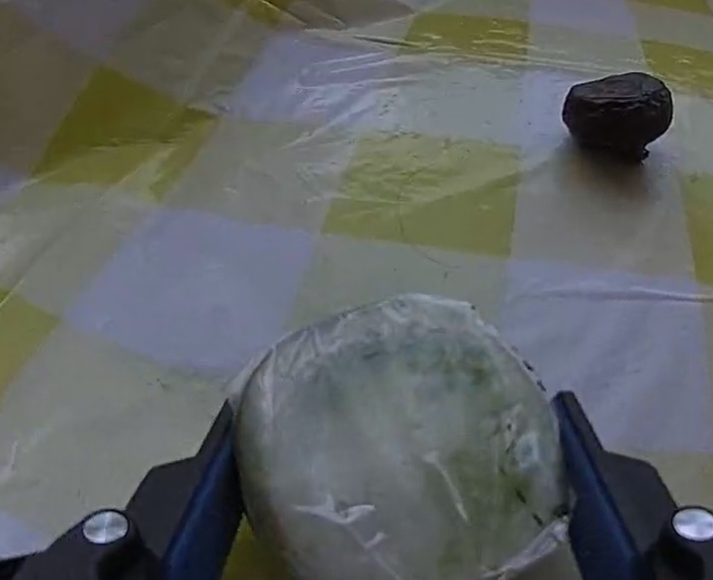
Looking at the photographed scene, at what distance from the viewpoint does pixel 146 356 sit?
0.15 meters

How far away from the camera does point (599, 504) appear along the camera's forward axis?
83 millimetres

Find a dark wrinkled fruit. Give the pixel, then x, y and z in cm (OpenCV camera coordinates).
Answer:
(614, 116), at (8.4, -5.7, 18.1)

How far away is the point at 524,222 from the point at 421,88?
85 millimetres

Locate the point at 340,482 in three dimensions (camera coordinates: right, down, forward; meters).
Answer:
(-0.003, 0.031, 0.096)

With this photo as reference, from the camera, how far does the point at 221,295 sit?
0.17 meters

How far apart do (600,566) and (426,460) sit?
0.109 ft

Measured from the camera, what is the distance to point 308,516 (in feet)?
0.30

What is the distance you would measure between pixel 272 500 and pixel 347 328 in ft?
0.11

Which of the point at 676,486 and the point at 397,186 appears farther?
the point at 397,186

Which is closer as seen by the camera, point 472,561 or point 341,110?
point 472,561

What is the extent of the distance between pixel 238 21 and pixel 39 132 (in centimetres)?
10.0

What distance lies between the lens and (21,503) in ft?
0.37

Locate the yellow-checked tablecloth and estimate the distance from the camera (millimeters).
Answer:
[89,159], 206 millimeters

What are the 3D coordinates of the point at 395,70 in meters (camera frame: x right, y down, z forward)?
(0.015, -0.092, 0.246)

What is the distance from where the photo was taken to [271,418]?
0.10m

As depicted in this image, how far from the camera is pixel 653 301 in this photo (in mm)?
158

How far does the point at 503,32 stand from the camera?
0.887ft
